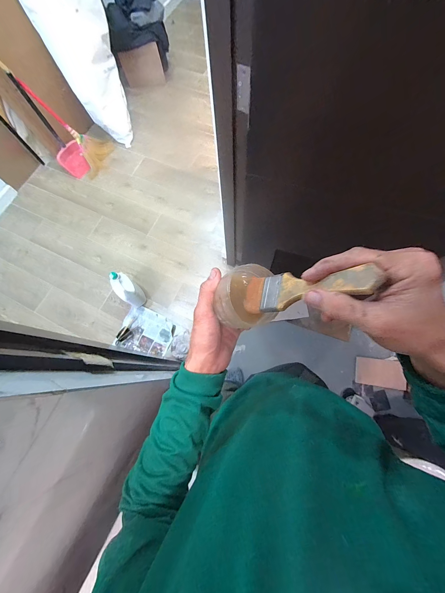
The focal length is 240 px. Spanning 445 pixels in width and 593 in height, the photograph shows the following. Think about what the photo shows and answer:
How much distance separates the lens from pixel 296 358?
1.528 meters

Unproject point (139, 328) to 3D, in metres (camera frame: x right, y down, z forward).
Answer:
(-0.556, 0.214, 1.594)

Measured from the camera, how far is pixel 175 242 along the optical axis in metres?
1.825

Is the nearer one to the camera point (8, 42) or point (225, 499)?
point (225, 499)

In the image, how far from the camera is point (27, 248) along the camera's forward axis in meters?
1.998

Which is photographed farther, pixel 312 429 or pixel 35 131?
pixel 35 131

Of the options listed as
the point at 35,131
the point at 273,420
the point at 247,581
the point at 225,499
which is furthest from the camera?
the point at 35,131

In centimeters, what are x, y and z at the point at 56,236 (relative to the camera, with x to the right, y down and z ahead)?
(-136.5, -49.3, 195.7)

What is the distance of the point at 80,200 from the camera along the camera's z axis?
197.1 cm

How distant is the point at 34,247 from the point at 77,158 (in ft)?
2.792

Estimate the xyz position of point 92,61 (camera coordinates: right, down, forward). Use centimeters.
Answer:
(-93.6, -169.5, 172.2)

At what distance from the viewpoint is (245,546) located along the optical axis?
200 millimetres

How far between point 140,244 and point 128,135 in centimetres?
108.9

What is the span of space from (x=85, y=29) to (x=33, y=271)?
5.738 ft

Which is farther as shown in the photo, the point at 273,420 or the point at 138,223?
the point at 138,223

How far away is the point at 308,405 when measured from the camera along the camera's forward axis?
0.383 metres

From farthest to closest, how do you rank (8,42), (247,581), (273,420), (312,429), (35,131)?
1. (35,131)
2. (8,42)
3. (273,420)
4. (312,429)
5. (247,581)

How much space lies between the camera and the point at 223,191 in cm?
96.8

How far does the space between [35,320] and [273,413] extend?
6.125 ft

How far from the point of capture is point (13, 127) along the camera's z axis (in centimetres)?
185.7

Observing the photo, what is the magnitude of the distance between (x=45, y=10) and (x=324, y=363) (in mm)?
2820

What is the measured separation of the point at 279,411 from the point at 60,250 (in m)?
2.149

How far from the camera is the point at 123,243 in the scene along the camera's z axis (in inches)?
71.97
